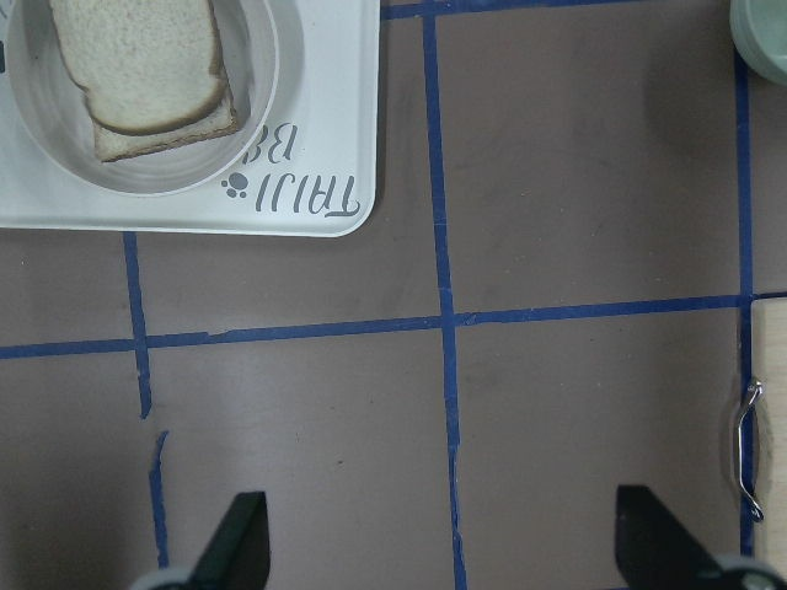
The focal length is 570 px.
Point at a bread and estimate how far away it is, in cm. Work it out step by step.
Location: (143, 58)
Edge pixels: (67, 67), (221, 67)
Span in pixels = 221 - 67 = 154 px
Actual span: about 10.7 cm
Depth = focal length * actual span / span in pixels = 570 * 10.7 / 154 = 39.6 cm
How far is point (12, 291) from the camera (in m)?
0.45
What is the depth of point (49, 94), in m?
0.44
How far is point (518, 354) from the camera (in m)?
0.45
